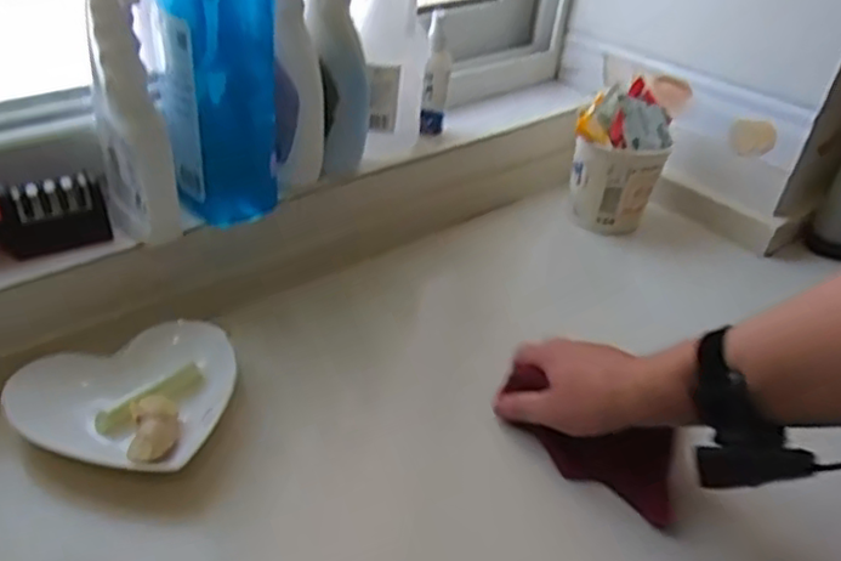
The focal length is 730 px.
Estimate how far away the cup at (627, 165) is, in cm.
88.2
